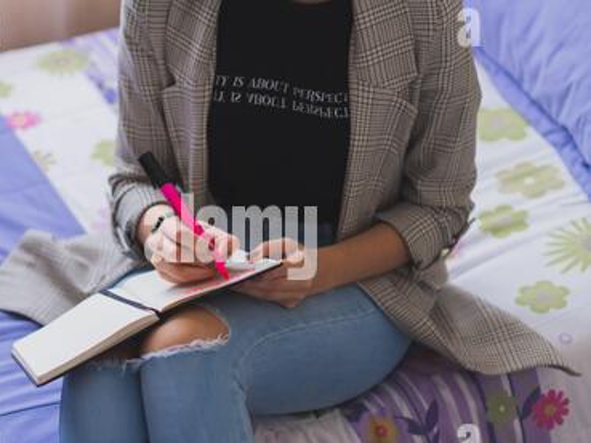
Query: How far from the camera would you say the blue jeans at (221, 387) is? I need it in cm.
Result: The blue jeans at (221, 387) sits about 122.7 cm away.
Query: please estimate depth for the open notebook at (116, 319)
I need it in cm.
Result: 126.6 cm.
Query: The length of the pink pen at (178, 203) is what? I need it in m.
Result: Approximately 0.149 m.
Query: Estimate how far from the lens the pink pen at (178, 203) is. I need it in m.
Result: About 1.367 m.
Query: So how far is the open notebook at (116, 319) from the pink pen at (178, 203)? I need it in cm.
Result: ~15.7 cm
